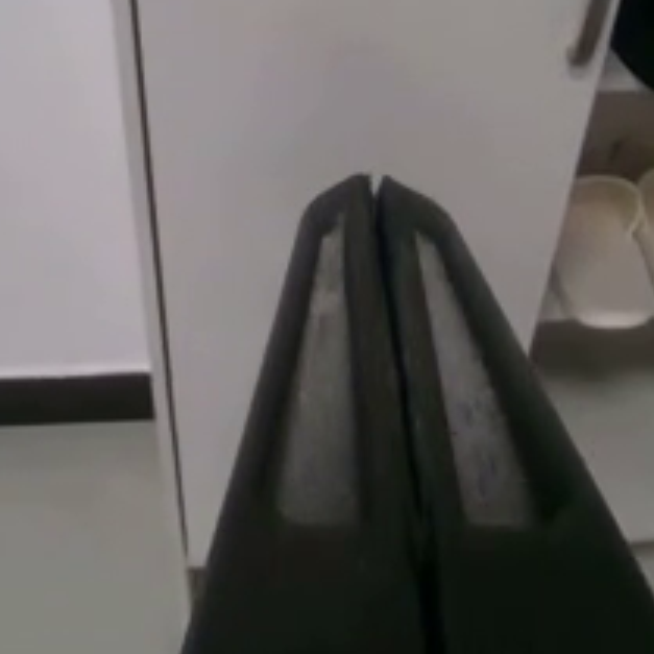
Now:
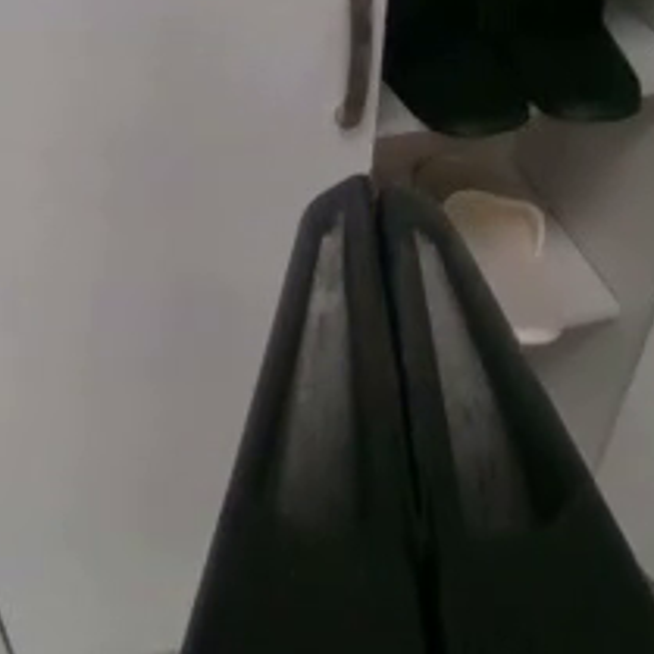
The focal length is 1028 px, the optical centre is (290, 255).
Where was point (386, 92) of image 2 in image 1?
[612, 51]
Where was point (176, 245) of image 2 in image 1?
[404, 159]
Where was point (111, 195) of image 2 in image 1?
[357, 103]
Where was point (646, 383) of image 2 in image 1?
out of view
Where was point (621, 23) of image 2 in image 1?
out of view
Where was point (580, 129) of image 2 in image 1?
out of view
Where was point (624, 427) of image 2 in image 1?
out of view
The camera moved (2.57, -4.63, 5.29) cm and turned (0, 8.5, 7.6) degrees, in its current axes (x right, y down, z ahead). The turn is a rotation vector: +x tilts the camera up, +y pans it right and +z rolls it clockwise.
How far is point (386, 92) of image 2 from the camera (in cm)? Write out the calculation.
In image 1: (612, 51)
Lens distortion: small
Without the rotation = (612, 51) rotated by (0, -8.5, -7.6) degrees = (423, 28)
Parallax in y = 28 − 92 = -64 px
Pixels from centre = 28 − 255 = -227 px
Depth = (focal length × move down − pixels from centre × move ahead) / parallax = (1028 × (-4.63) − (-227) × 5.29) / (-64) = (-4759.64 − (-1200.83)) / (-64) = -3558.81 / (-64) = 55.6 cm
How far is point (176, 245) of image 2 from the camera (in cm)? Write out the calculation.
In image 1: (404, 159)
Lens distortion: small
Without the rotation = (404, 159) rotated by (0, -8.5, -7.6) degrees = (238, 155)
Parallax in y = 155 − 245 = -90 px
Pixels from centre = 155 − 255 = -100 px
Depth = (focal length × move down − pixels from centre × move ahead) / parallax = (1028 × (-4.63) − (-100) × 5.29) / (-90) = (-4759.64 − (-529)) / (-90) = -4230.64 / (-90) = 47.0 cm
